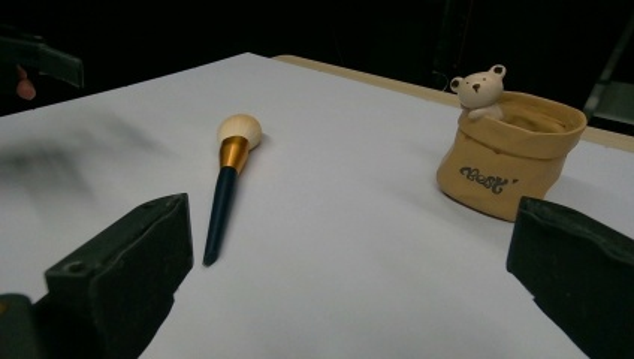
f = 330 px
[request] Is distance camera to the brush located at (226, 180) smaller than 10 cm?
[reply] Nope
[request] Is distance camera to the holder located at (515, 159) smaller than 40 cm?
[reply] Yep
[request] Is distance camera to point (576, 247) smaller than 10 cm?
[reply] Yep
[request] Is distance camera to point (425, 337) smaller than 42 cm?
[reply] Yep
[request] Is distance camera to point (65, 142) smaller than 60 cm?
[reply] Yep
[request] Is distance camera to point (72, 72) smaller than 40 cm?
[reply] Yep
